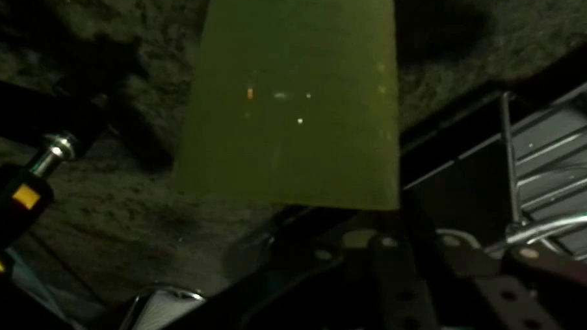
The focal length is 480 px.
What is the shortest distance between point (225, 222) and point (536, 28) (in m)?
0.308

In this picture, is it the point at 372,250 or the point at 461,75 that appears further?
the point at 461,75

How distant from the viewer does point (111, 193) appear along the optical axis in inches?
18.51

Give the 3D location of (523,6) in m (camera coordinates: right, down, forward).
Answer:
(0.120, -0.083, 0.249)

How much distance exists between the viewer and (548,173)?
28.2cm

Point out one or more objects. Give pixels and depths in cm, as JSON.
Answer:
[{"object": "counter", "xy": [156, 30], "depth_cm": 31.9}]

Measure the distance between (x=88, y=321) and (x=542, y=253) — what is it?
0.760 metres

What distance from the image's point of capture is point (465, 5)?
10.09 inches

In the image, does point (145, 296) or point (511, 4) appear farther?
point (145, 296)

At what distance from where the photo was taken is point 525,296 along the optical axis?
9.6cm

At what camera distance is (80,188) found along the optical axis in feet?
1.569

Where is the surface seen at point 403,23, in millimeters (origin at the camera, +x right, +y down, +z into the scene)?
(63, -80, 272)

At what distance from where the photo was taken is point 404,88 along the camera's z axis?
30.2 centimetres

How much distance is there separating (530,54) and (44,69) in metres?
0.341

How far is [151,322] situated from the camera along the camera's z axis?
1.940 feet

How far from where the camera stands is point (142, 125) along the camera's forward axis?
1.277ft

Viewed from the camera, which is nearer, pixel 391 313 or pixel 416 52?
pixel 391 313

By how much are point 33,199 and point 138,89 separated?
157mm
